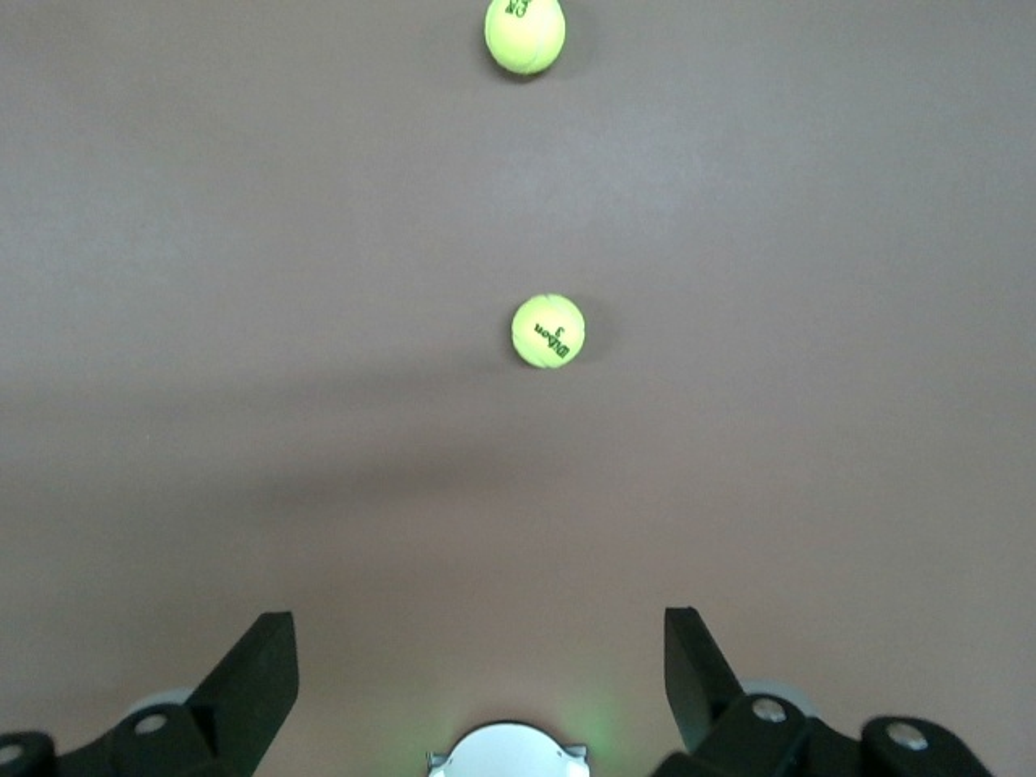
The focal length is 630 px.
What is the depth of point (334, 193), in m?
0.596
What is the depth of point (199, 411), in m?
0.644
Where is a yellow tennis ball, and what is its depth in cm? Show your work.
Position in the image: (523, 28)
Endpoints: (486, 37), (564, 37)
Span in the image = 564 − 486 = 78 px
Real span ≈ 6.6 cm
Distance = focal length × real span ÷ span in the image = 630 × 6.6 ÷ 78 = 53.3 cm
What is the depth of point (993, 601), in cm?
68.3
